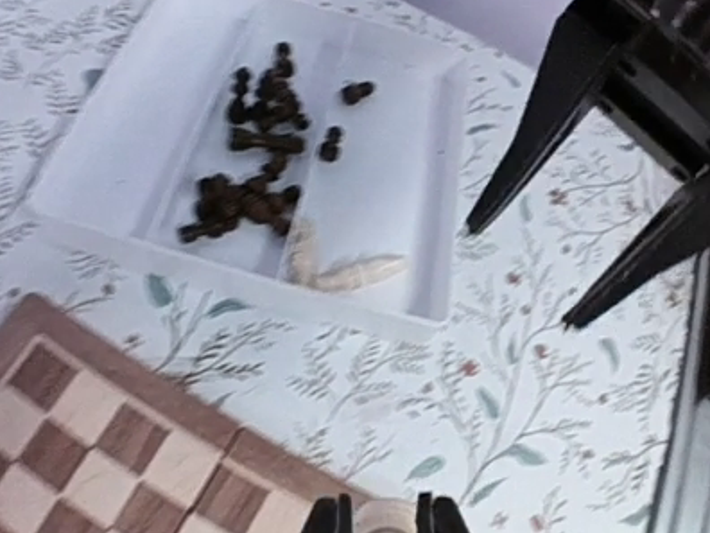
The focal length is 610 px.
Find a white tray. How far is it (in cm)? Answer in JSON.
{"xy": [113, 192], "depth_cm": 37.9}
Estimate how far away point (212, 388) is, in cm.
32.9
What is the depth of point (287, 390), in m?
0.34
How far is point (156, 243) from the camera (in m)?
0.37
